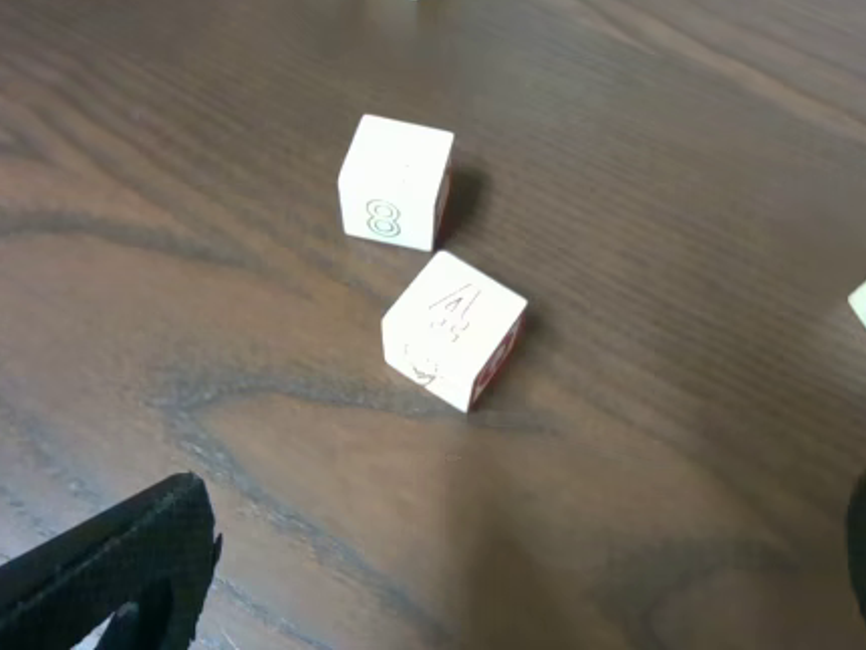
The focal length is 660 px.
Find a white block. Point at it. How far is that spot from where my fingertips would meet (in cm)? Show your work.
Where the fingertips would meet: at (518, 524), depth: about 9.5 cm
White block: at (452, 325), depth: about 17.5 cm
Forward = object depth - fingertip depth = 17.5 - 9.5 = 8.0 cm
Right of the fingertips: about -1.8 cm
Down from the fingertips: about -2.4 cm
Distance = sqrt(forward^2 + right^2 + down^2) = sqrt(8.0^2 + (-1.8)^2 + (-2.4)^2) = 8.5 cm
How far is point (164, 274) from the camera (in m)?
0.20
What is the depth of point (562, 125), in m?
0.26
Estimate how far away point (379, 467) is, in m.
0.18
